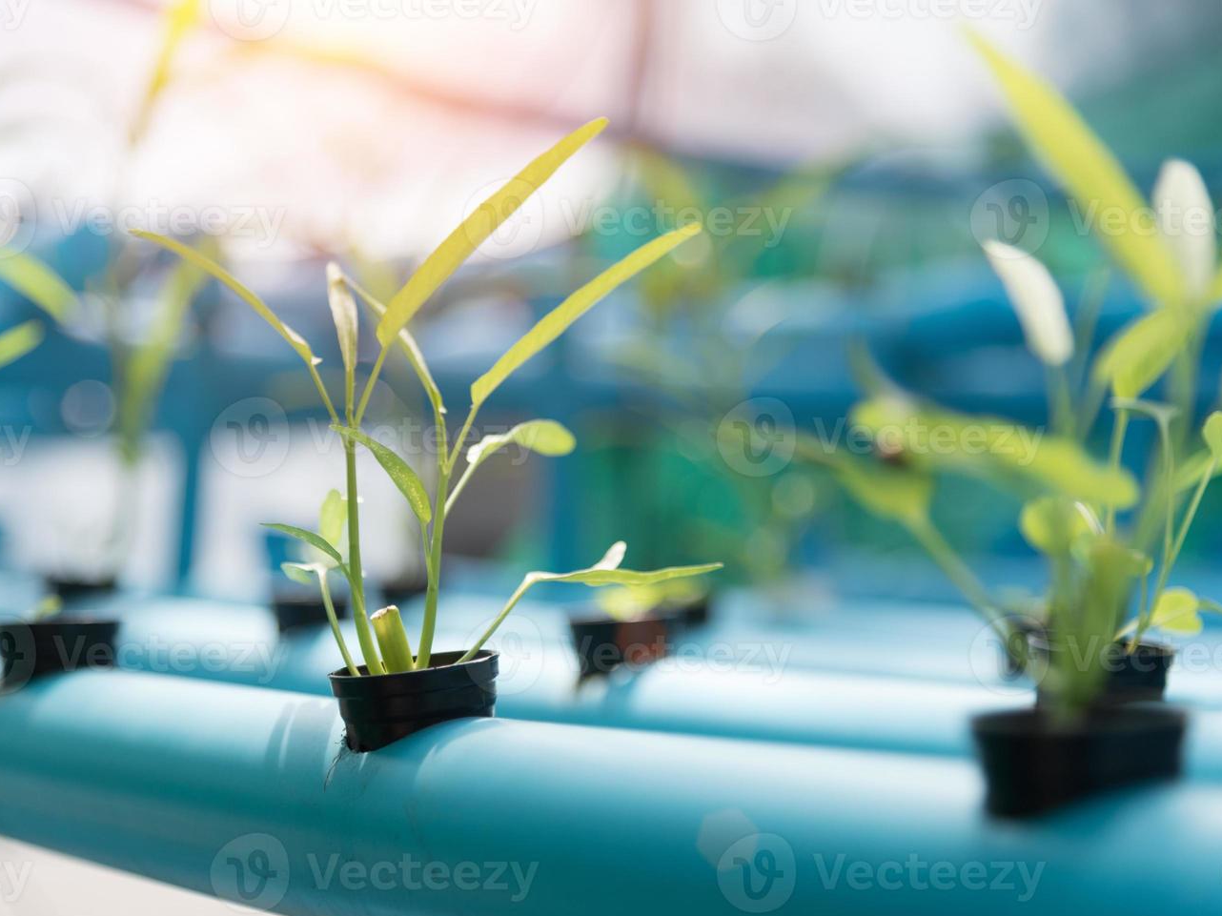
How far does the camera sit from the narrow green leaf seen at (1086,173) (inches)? ~11.4 inches
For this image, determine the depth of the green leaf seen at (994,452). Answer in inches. ~10.7 inches
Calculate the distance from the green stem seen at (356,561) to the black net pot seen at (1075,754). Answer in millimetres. ~204 millimetres
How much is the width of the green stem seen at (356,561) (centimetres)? ~0.3 centimetres
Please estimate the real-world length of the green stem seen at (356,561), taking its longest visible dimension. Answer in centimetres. ~7.2 centimetres
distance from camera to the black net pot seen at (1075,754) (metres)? ~0.263 metres
